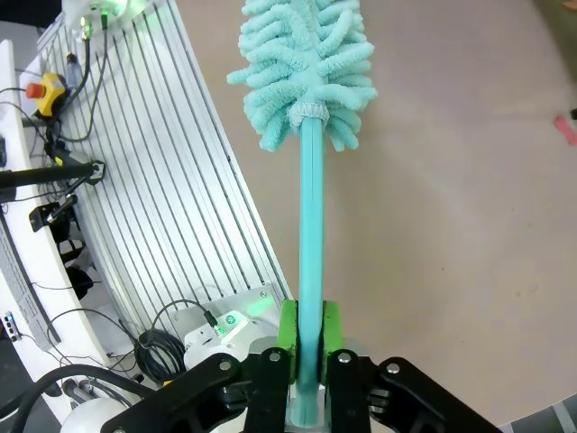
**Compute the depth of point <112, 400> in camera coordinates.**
29.1 cm.

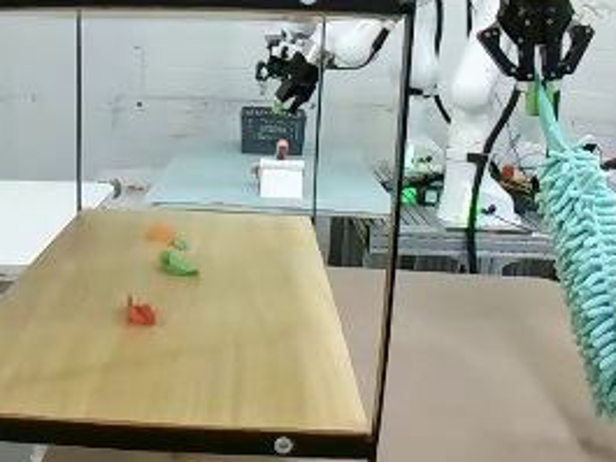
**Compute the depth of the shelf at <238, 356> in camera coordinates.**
41.1 cm.

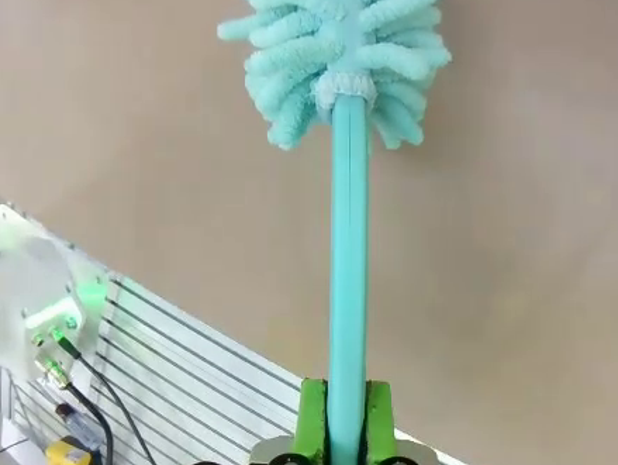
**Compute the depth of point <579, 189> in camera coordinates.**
28.3 cm.

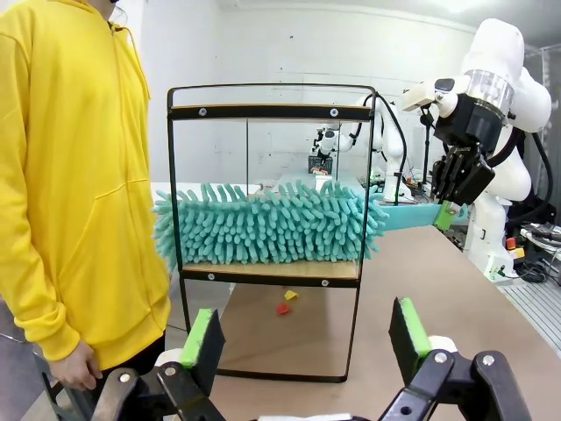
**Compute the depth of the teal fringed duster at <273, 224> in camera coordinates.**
35.6 cm.

